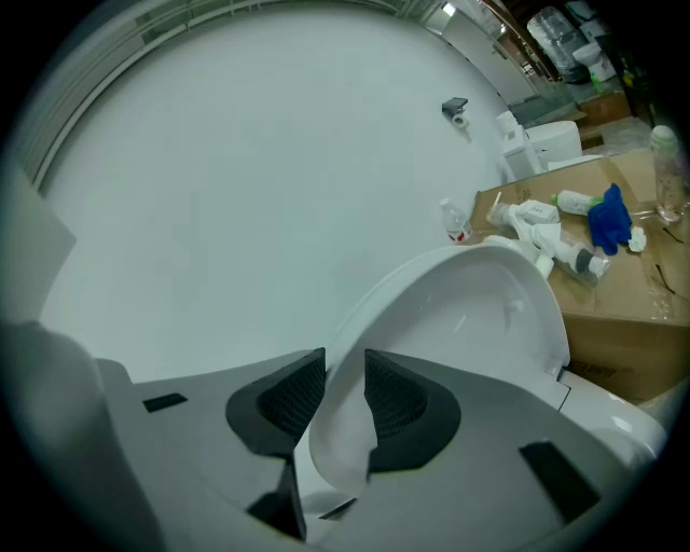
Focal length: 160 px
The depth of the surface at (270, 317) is 14 in.
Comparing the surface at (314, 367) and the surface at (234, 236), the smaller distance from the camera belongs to the surface at (314, 367).
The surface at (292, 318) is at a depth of 15 in.
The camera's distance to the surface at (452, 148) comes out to 22 in.
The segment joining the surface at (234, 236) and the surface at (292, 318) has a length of 9 in.
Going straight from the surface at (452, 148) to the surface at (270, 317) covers 38 in.
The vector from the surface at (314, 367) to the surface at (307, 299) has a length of 12 in.
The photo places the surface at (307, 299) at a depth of 15 in.
